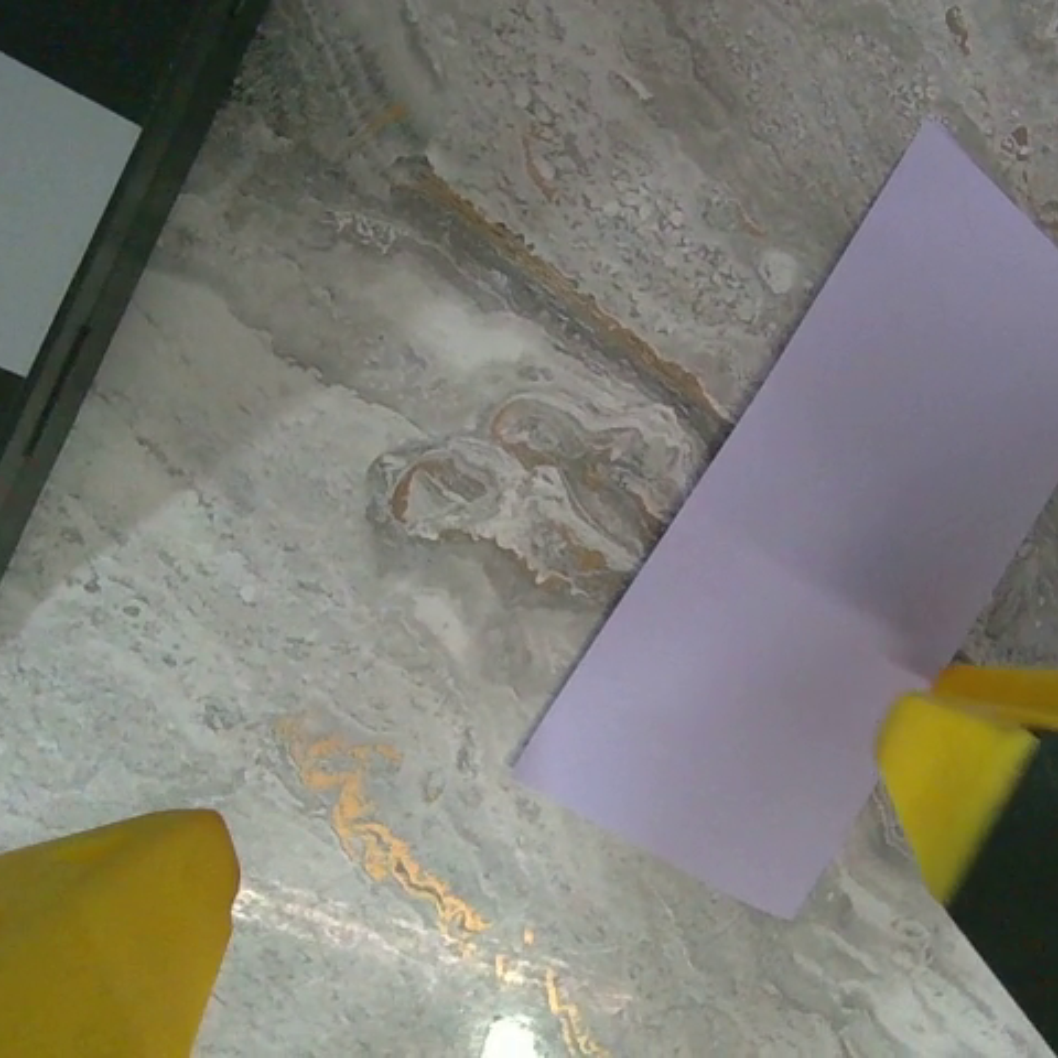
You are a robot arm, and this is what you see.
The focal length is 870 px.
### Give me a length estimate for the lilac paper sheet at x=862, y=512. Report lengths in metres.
0.199 metres or so.

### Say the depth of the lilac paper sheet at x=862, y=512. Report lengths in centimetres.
About 23.2 centimetres.

